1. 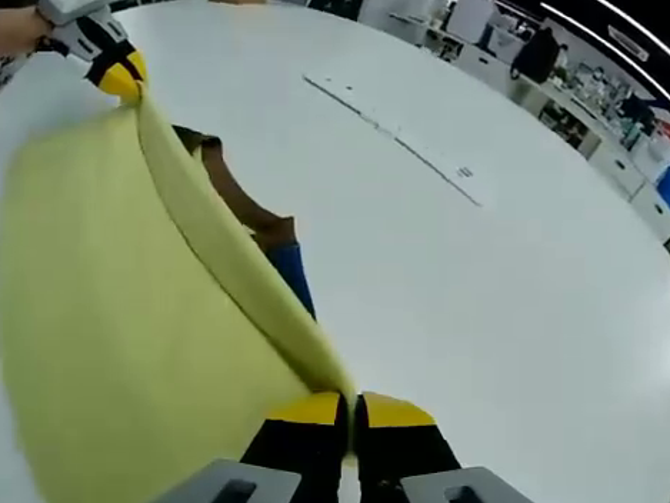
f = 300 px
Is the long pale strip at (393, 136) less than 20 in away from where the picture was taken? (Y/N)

Y

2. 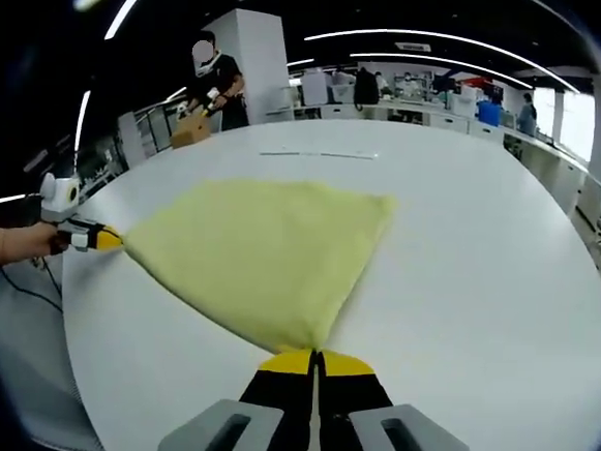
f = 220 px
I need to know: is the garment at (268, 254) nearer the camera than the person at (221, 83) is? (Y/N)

Y

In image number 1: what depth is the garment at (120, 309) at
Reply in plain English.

Looking through the camera, the garment at (120, 309) is about 4.5 in away.

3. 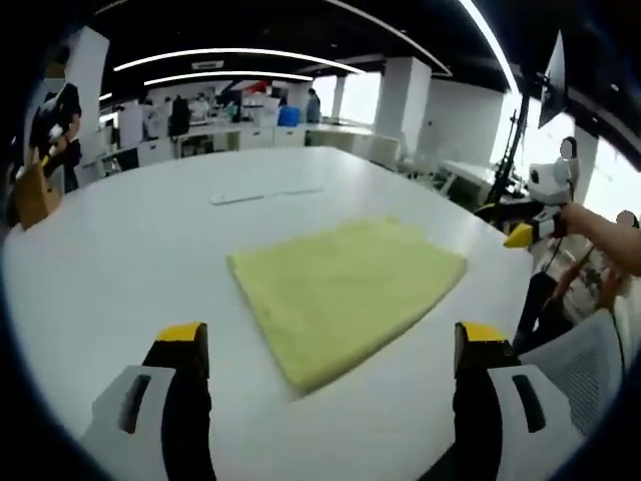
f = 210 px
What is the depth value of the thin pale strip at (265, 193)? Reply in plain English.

In this image, the depth of the thin pale strip at (265, 193) is roughly 20.1 in.

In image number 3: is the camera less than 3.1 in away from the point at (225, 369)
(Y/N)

N

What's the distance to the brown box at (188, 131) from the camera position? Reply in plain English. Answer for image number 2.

The camera is separated from the brown box at (188, 131) by 43.3 in.

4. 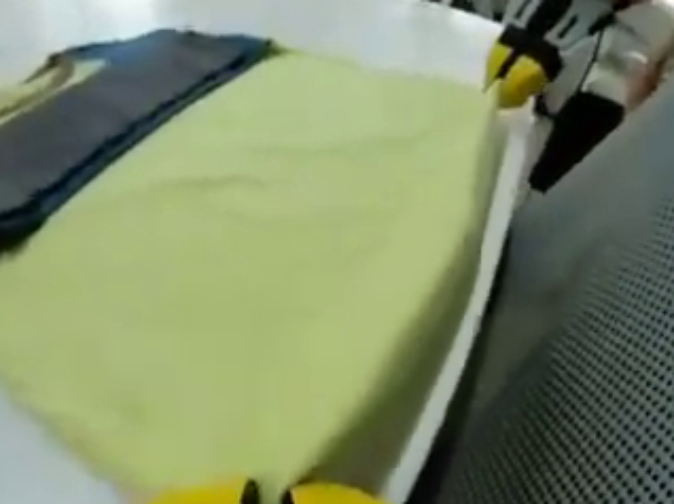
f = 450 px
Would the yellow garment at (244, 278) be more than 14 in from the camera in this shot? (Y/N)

N

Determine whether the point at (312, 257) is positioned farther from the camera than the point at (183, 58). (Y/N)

N

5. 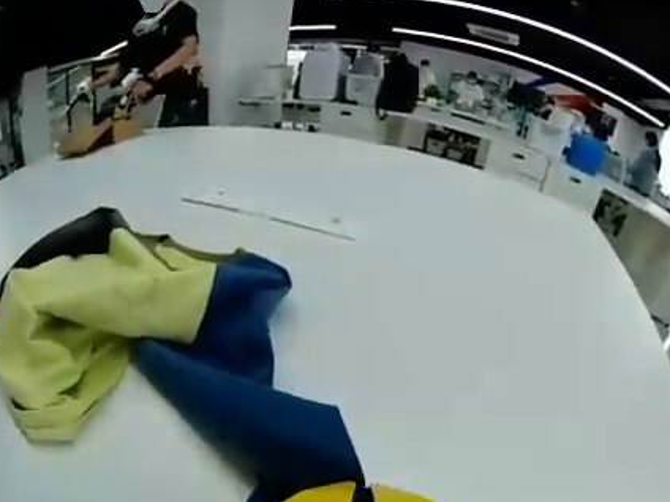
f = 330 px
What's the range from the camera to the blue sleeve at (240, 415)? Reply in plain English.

The blue sleeve at (240, 415) appears at a camera distance of 5.3 in.

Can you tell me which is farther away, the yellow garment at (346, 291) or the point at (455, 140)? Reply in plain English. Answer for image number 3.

Looking at the yellow garment at (346, 291) and the point at (455, 140), the one further back is the point at (455, 140).

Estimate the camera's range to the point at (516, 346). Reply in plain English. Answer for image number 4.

Relative to the camera, the point at (516, 346) sits at a depth of 7.1 in.

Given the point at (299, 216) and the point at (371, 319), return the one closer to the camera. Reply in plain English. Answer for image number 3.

Of the point at (299, 216) and the point at (371, 319), nearest the camera position is the point at (371, 319).

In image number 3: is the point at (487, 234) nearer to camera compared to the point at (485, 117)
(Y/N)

Y

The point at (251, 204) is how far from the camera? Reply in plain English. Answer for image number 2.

Measured from the camera, the point at (251, 204) is 10.6 in away.

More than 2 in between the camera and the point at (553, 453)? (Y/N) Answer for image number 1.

Y

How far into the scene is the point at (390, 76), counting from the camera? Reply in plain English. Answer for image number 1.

The camera's distance to the point at (390, 76) comes out to 17.8 in.

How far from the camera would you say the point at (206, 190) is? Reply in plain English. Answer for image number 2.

The estimated depth of the point at (206, 190) from the camera is 13.8 in.

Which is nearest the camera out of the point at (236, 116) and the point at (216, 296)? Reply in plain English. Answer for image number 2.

Of the point at (236, 116) and the point at (216, 296), the camera is closer to the point at (216, 296).

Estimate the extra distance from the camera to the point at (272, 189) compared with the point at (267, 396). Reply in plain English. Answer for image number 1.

The front-to-back separation from the point at (267, 396) back to the point at (272, 189) is 3.7 in.

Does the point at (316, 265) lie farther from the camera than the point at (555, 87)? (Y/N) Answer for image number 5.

N

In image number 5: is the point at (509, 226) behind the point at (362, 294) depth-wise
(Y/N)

Y

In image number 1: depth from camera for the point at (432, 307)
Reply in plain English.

The distance from the camera to the point at (432, 307) is 6.9 in.

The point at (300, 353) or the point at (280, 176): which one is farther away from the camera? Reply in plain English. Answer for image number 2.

Ranking the point at (300, 353) and the point at (280, 176) by depth, the farther comes out as the point at (280, 176).

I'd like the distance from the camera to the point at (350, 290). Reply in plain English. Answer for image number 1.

The point at (350, 290) has a depth from the camera of 6.8 in.

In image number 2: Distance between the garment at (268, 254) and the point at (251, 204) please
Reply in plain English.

The 3D distance between the garment at (268, 254) and the point at (251, 204) comes to 4.1 in.

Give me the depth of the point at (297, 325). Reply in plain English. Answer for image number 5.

The z-distance from the camera to the point at (297, 325) is 10.2 in.

